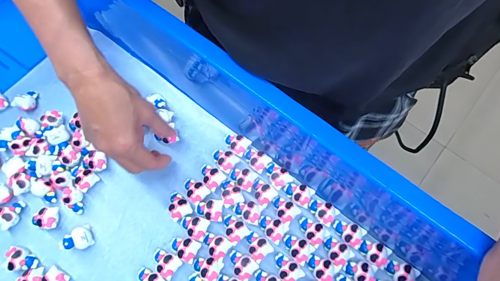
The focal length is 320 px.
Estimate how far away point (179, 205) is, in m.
0.385
